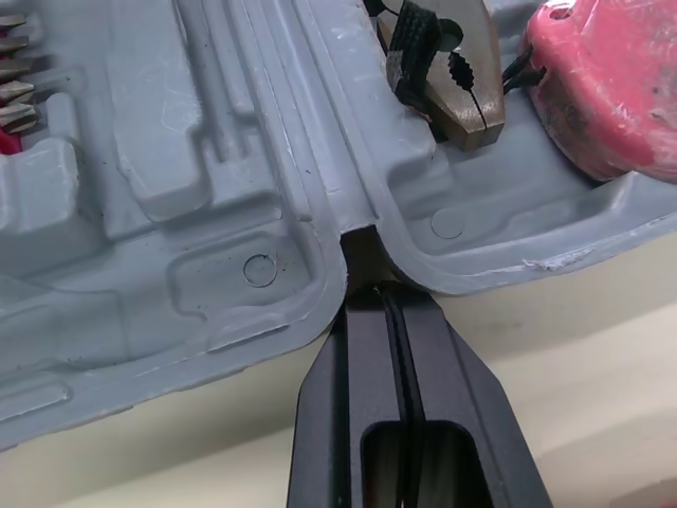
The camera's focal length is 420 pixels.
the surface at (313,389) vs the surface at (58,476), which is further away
The surface at (58,476) is deeper.
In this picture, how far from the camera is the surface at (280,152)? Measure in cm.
Roughly 9.3 centimetres.
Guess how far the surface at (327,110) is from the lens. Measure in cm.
About 9.8 centimetres.
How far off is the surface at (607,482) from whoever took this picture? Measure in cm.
9.7 centimetres.
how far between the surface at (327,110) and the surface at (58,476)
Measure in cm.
Close to 10.0 centimetres.
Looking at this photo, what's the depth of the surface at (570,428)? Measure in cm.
10.1 centimetres.
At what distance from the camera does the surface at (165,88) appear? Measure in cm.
I'd estimate 10.0 centimetres.
